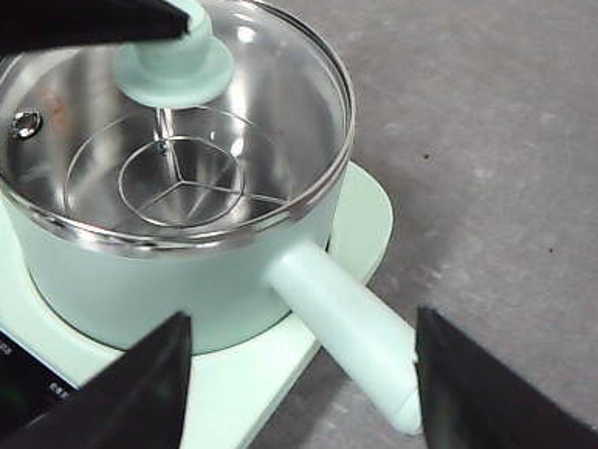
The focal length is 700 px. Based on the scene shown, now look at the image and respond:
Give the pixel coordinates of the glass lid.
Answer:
(166, 123)

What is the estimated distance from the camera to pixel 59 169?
320mm

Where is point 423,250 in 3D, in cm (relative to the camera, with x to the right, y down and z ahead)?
(7.8, 1.6, 44.0)

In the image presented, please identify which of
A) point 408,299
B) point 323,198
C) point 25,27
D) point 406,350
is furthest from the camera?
point 408,299

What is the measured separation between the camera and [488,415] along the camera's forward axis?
87mm

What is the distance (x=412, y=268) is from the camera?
43.1 cm

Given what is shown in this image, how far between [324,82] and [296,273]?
0.303 ft

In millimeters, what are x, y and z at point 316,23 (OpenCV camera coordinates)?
(15, -167, 570)

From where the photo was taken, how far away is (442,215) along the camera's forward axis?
0.458m

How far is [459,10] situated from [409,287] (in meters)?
0.299

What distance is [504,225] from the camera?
0.459 m

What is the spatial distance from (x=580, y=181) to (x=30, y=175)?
0.367 m

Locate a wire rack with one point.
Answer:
[175, 178]

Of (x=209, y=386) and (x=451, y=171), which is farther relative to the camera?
(x=451, y=171)

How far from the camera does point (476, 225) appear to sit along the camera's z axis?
0.457 meters

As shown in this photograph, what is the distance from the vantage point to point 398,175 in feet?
1.561

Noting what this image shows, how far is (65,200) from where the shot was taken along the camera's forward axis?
31.1 centimetres

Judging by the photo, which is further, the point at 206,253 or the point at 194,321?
the point at 194,321

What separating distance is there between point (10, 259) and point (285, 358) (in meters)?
0.142
